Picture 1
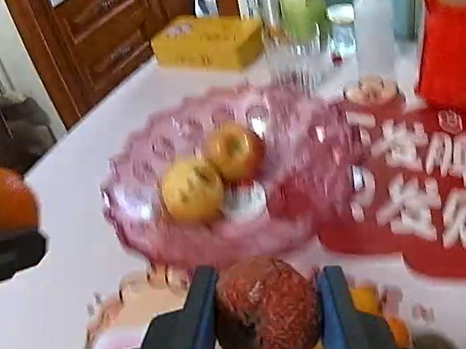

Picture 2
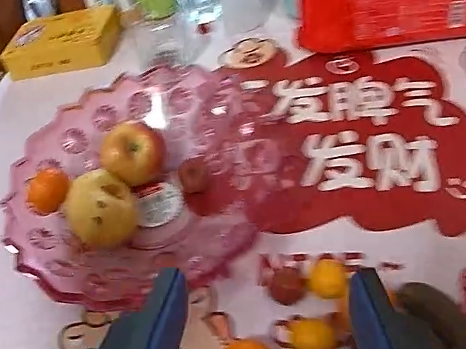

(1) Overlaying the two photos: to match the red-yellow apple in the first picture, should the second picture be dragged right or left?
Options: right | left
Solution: right
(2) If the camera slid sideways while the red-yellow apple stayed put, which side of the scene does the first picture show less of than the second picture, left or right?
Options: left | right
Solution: right
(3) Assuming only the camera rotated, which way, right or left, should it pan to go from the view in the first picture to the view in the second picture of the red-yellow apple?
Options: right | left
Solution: right
